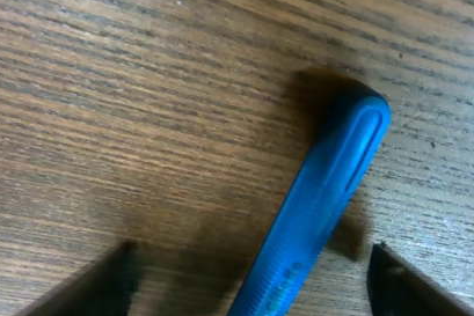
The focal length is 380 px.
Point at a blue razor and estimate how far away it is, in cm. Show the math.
Pixel: (351, 132)
Endpoints: (282, 206), (332, 231)
Size in the image = sqrt((332 - 282)^2 + (231 - 206)^2) = 56 px
Real size: about 1.1 cm
Distance = focal length * real size / size in the image = 380 * 1.1 / 56 = 7.5 cm
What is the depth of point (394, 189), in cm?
9.5
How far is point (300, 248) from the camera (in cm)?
7.8
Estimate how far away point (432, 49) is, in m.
0.079
